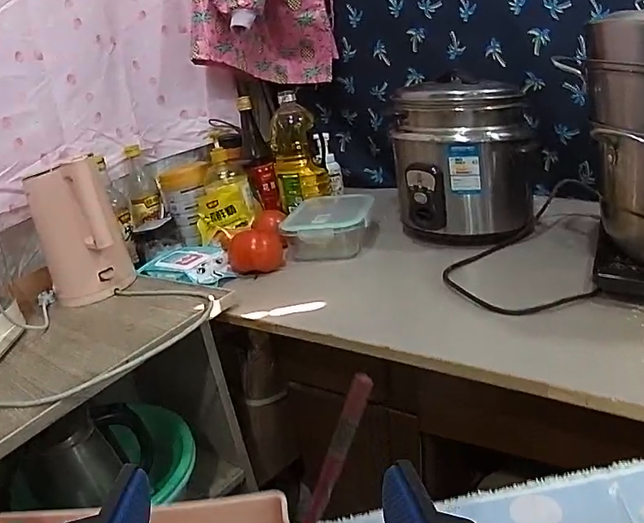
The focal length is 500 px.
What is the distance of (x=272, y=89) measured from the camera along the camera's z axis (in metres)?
1.195

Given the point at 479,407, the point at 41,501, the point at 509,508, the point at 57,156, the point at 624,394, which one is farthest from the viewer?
the point at 57,156

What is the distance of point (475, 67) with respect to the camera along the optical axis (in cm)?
95.7

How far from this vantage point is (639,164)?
519 mm

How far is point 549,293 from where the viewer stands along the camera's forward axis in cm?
63.5

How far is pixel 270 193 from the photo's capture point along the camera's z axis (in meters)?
1.038

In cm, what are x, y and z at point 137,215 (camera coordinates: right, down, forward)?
(-37.0, -10.1, 97.8)

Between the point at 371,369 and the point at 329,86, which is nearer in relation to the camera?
the point at 371,369

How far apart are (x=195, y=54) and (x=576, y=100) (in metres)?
0.764

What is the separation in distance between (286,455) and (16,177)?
0.761 meters

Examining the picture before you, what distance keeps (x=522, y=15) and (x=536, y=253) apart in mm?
472

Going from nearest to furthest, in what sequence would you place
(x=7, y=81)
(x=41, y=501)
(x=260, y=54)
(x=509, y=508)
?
(x=509, y=508) < (x=41, y=501) < (x=7, y=81) < (x=260, y=54)

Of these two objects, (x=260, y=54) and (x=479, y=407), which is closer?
(x=479, y=407)

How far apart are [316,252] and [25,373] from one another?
498mm

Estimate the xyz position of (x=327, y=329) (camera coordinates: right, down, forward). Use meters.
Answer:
(0.007, 0.086, 0.635)

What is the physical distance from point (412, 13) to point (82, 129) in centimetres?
71.3

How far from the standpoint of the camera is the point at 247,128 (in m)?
1.070

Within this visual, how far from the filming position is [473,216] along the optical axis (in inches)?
31.09

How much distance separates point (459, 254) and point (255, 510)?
0.637 m

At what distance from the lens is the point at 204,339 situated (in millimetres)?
748

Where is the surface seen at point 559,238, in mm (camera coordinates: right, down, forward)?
(413, -53, 812)

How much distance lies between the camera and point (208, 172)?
954 mm

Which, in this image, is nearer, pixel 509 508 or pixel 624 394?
pixel 509 508
